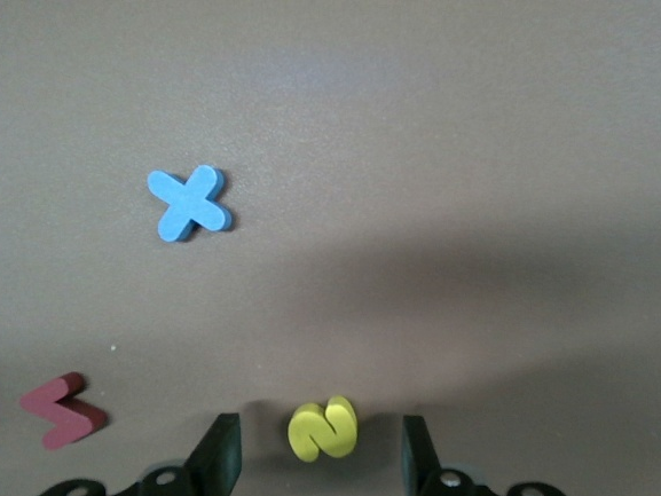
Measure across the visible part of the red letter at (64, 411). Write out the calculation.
Physical span ≈ 2.4 cm
Opposite edges: (48, 382), (80, 439)
Apparent span = √((80 - 48)² + (439 - 382)²) = 65 px
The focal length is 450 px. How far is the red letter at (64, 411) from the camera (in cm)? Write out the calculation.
Depth = focal length × physical span / apparent span = 450 × 2.4 / 65 = 16.6 cm
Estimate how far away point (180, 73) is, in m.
0.156
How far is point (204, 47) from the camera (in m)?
0.154
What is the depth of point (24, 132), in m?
0.162
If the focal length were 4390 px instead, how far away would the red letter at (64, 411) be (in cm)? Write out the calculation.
Depth = focal length × physical span / apparent span = 4390 × 2.4 / 65 = 162.1 cm
